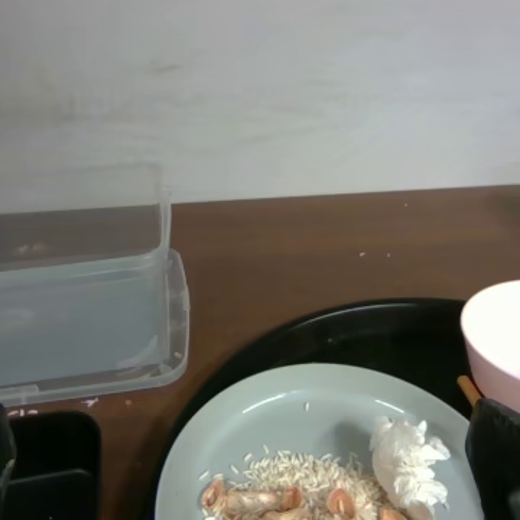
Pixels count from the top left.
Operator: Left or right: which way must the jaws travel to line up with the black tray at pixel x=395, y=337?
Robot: right
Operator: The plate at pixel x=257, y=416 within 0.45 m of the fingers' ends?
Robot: Yes
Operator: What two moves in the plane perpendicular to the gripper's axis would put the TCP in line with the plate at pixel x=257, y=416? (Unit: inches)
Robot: right 0.4, then down 5.9
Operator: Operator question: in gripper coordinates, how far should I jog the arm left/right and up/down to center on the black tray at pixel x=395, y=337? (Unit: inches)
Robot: right 4.6, then down 5.5
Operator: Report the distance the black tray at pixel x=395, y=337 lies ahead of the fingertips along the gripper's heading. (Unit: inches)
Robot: 9.0
